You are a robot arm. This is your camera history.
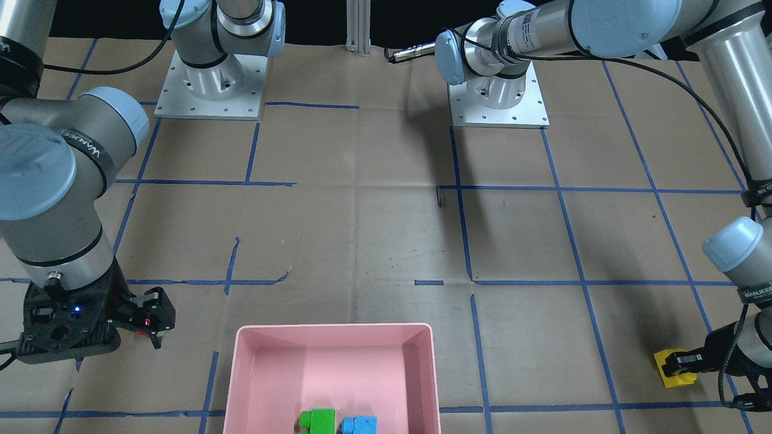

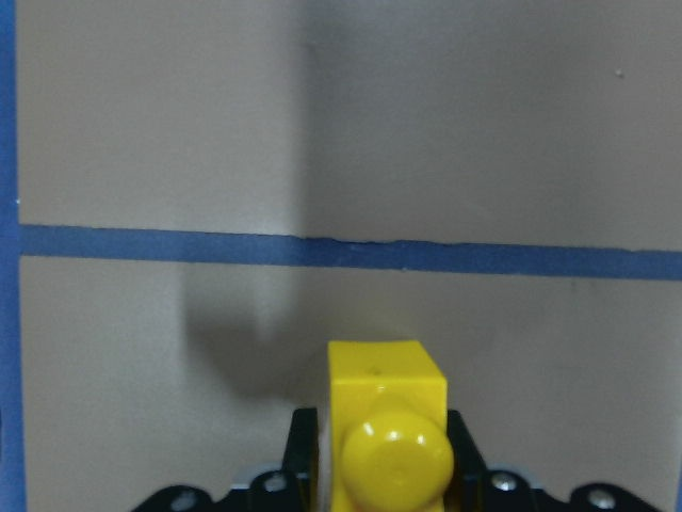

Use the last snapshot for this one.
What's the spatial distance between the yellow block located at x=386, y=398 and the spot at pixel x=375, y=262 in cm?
4.9 cm
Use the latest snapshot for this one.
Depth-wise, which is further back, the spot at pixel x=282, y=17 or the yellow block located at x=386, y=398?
the spot at pixel x=282, y=17
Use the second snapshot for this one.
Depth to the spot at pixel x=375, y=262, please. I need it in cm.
16.4 cm
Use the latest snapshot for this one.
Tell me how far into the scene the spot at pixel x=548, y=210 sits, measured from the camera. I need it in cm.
16.4 cm
